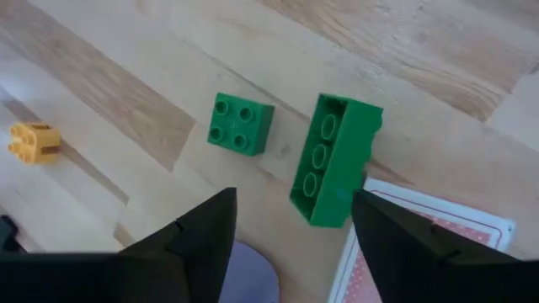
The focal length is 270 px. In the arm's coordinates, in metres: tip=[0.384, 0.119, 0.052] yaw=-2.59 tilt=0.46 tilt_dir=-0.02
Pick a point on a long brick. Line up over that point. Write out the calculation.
Long brick: pixel (332, 160)
Where the gripper would land: (315, 181)
Gap right in the picture ~ 0.010 m
Gap up in the picture ~ 0.012 m
Picture right, in the arm's axes = (cos(yaw), sin(yaw)) = (cos(-2.59), sin(-2.59)) = (-0.852, -0.524)
Picture up, in the arm's axes = (-sin(yaw), cos(yaw)) = (0.524, -0.852)
Move = gap right * picture right + gap up * picture up = 0.010 * (-0.852, -0.524) + 0.012 * (0.524, -0.852) = (-0.002, -0.015) m
New position = tip + move = (0.384, 0.119) + (-0.002, -0.015) = (0.382, 0.104) m
Distance to move = sqrt((-0.002)**2 + (-0.015)**2) = 0.015 m
Lined up to begin with (within 0.02 m)? 0.015 < 0.02, so yes
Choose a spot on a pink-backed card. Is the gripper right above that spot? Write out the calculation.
Pink-backed card: pixel (363, 279)
Where the gripper would land: (315, 181)
Gap right in the picture ~ 0.025 m
Gap up in the picture ~ -0.054 m
Picture right, in the arm's axes = (cos(yaw), sin(yaw)) = (cos(-2.59), sin(-2.59)) = (-0.852, -0.524)
Picture up, in the arm's axes = (-sin(yaw), cos(yaw)) = (0.524, -0.852)
Move = gap right * picture right + gap up * picture up = 0.025 * (-0.852, -0.524) + (-0.054) * (0.524, -0.852) = (-0.050, 0.033) m
New position = tip + move = (0.384, 0.119) + (-0.050, 0.033) = (0.334, 0.152) m
Distance to move = sqrt((-0.050)**2 + 0.033**2) = 0.060 m
Lined up (within 0.02 m)? 0.060 >= 0.02, so no
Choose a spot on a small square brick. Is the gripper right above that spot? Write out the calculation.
Small square brick: pixel (242, 124)
Where the gripper would land: (315, 181)
Gap right in the picture ~ -0.046 m
Gap up in the picture ~ 0.028 m
Picture right, in the arm's axes = (cos(yaw), sin(yaw)) = (cos(-2.59), sin(-2.59)) = (-0.852, -0.524)
Picture up, in the arm's axes = (-sin(yaw), cos(yaw)) = (0.524, -0.852)
Move = gap right * picture right + gap up * picture up = -0.046 * (-0.852, -0.524) + 0.028 * (0.524, -0.852) = (0.054, 0.000) m
New position = tip + move = (0.384, 0.119) + (0.054, 0.000) = (0.438, 0.119) m
Distance to move = sqrt(0.054**2 + 0.000**2) = 0.054 m
Lined up (within 0.02 m)? 0.054 >= 0.02, so no
